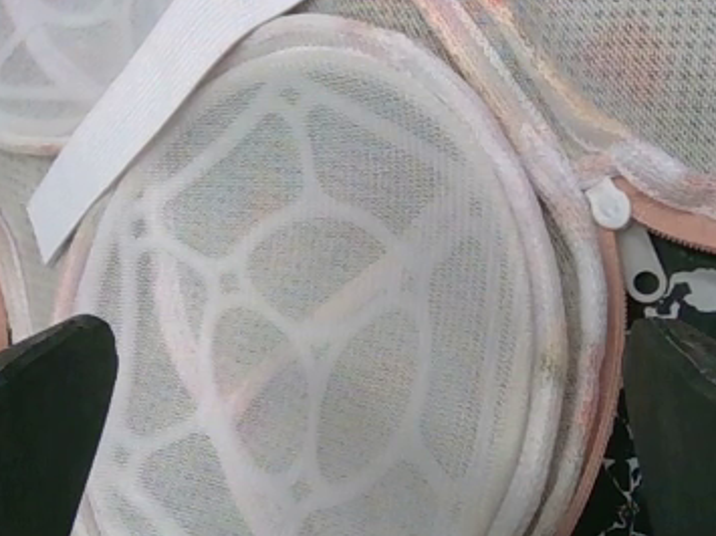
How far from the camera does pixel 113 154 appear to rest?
238mm

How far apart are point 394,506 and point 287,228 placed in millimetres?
74

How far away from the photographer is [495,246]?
6.61 inches

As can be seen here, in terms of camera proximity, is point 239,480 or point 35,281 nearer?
point 239,480

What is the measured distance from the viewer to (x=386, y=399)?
0.656 feet

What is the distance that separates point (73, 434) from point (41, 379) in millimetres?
15

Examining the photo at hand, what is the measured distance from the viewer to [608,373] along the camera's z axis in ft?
0.534

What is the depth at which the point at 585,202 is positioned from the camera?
16.9 centimetres

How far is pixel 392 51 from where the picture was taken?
0.609 feet

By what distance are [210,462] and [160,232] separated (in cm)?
6.2

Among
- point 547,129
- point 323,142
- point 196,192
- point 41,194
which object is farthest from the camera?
point 41,194

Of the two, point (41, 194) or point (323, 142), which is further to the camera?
point (41, 194)

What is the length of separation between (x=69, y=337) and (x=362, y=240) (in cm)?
9.0

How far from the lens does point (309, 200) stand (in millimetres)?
217

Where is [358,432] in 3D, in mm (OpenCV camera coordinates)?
(0, 38, 205)

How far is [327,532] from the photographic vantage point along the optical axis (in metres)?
0.202

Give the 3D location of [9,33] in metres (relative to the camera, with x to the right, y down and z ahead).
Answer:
(-0.109, -0.074, 0.277)

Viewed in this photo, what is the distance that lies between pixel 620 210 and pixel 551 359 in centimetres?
3.4

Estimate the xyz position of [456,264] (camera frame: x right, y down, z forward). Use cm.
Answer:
(2.1, -0.1, 18.0)

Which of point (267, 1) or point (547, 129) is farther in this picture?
point (267, 1)

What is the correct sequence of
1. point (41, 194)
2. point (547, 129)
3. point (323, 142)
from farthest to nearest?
1. point (41, 194)
2. point (323, 142)
3. point (547, 129)

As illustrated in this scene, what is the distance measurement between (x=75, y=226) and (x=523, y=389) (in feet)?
0.479

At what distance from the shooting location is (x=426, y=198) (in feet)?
0.620
